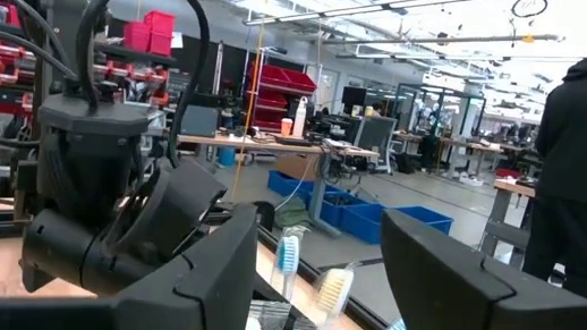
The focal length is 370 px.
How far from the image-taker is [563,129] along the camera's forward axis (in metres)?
1.746

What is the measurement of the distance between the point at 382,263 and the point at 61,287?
8.588 ft

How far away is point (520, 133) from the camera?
5563mm

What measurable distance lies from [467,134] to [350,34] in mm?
2383

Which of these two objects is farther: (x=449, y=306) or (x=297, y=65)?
(x=297, y=65)

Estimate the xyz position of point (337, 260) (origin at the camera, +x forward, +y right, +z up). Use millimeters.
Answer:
(2735, 320, -705)

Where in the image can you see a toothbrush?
(322, 284)

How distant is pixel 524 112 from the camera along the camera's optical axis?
558.7 cm

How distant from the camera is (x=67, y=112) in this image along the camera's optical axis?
218mm

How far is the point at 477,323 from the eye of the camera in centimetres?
6.3

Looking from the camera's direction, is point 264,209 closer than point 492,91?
Yes

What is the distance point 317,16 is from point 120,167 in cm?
543.2

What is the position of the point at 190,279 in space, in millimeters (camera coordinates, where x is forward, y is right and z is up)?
(64, -18, -20)

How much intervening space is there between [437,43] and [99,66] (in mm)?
4922

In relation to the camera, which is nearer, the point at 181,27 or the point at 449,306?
the point at 449,306

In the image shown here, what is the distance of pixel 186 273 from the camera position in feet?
0.215

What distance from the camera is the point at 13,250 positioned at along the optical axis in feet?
1.695

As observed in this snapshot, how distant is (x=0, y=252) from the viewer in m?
0.505
